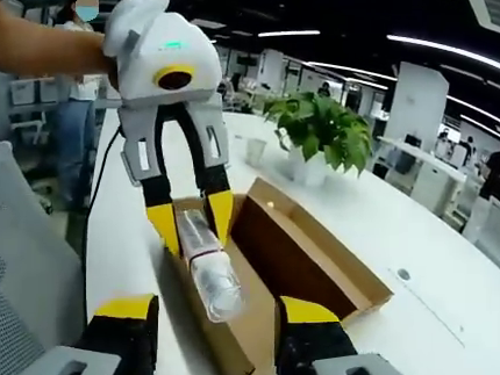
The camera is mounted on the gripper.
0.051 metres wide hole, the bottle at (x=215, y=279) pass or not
yes

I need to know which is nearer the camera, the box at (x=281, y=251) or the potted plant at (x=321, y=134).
box

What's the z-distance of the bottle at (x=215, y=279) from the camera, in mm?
141

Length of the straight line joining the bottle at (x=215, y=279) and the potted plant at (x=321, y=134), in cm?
62.2

